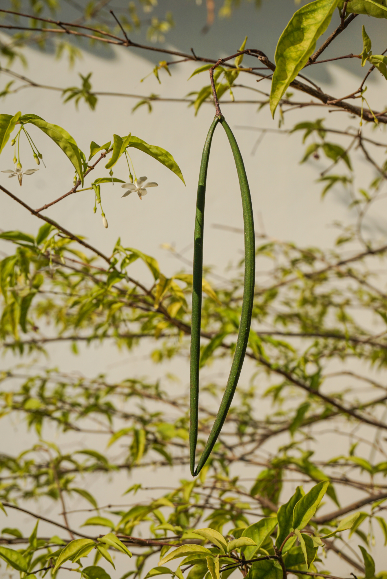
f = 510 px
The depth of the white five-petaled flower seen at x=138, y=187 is 34 centimetres.
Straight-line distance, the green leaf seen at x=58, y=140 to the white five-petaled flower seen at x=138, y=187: 6 centimetres.
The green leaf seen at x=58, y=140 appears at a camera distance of 30 centimetres.
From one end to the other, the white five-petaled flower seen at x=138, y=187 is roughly 2 centimetres.
